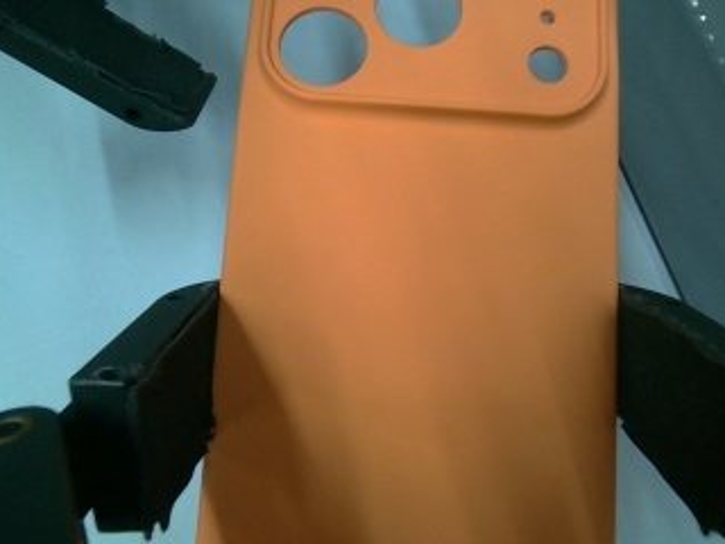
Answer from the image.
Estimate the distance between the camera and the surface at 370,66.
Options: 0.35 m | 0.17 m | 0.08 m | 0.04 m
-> 0.08 m
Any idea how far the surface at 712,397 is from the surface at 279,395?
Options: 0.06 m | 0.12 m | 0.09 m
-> 0.06 m
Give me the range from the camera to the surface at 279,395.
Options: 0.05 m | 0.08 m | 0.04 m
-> 0.08 m
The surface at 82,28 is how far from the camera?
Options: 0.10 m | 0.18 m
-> 0.10 m
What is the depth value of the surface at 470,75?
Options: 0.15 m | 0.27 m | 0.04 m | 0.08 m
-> 0.08 m
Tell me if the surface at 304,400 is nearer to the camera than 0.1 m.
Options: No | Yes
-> Yes
